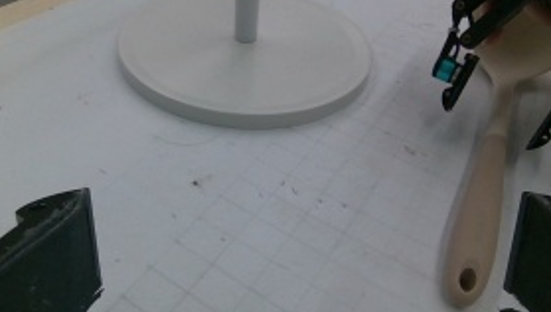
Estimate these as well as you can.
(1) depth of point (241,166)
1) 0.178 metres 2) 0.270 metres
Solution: 2
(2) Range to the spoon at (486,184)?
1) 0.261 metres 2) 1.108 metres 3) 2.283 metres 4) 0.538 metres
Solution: 1
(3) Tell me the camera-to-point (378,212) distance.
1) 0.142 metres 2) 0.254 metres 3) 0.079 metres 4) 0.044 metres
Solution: 2
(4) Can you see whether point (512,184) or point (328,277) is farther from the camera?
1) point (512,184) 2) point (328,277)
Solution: 1
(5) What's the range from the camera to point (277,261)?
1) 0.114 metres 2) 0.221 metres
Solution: 2
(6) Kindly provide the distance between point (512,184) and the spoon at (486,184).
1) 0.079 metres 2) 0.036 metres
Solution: 2
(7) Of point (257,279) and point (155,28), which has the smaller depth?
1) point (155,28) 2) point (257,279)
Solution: 2
